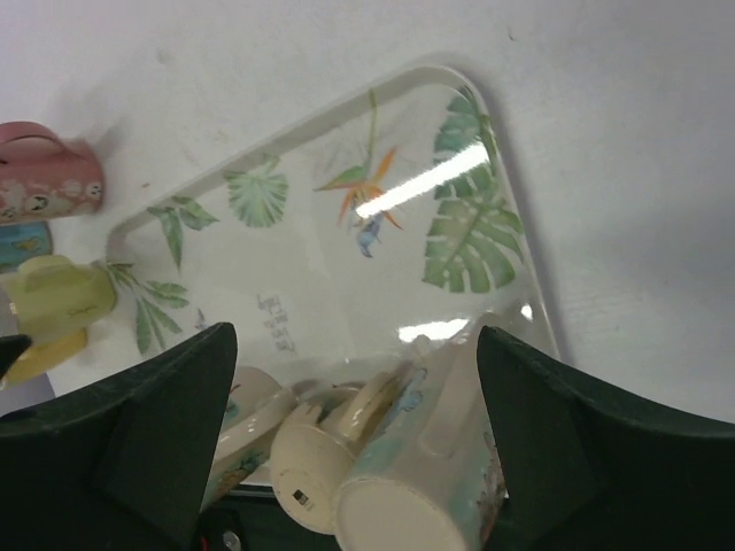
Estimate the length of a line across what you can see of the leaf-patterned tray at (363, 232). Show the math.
Physical span: about 21.2 cm
Edges: (294, 127), (327, 376)
Span in the image = sqrt((327 - 294)^2 + (376 - 127)^2) = 251 px
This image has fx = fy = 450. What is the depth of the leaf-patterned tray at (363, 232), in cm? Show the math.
Distance = focal length * physical span / span in the image = 450 * 21.2 / 251 = 38.0 cm
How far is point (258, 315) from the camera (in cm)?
42.4
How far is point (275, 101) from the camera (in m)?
0.37
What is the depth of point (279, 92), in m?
0.36
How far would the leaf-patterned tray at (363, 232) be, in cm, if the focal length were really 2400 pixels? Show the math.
Distance = focal length * physical span / span in the image = 2400 * 21.2 / 251 = 202.7 cm
